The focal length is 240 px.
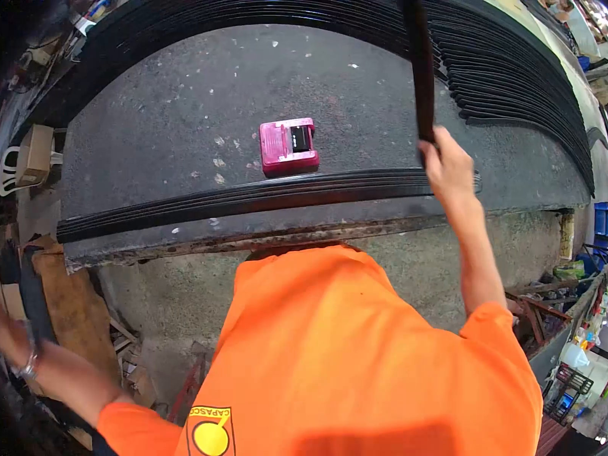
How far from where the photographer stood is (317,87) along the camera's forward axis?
46.1cm

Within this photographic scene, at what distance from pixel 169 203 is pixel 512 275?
2.41m

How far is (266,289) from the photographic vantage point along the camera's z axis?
34.2 centimetres

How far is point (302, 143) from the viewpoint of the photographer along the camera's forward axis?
0.44 metres

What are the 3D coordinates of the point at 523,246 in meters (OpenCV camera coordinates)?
(1.947, 0.146, 1.399)

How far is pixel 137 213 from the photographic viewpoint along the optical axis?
1.452 feet

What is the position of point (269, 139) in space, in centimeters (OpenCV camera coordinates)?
(-7.0, -17.1, 43.0)

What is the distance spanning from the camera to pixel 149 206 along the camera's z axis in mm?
447

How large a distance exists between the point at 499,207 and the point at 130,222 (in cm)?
97.9

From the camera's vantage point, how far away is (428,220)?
1.678ft

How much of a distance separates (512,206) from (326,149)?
600mm

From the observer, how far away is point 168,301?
1288mm

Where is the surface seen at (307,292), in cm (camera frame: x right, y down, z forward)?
(0.4, 8.7, 30.9)

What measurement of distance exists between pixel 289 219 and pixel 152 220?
0.31 meters

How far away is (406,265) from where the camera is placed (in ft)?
4.48

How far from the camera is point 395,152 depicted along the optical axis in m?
0.47
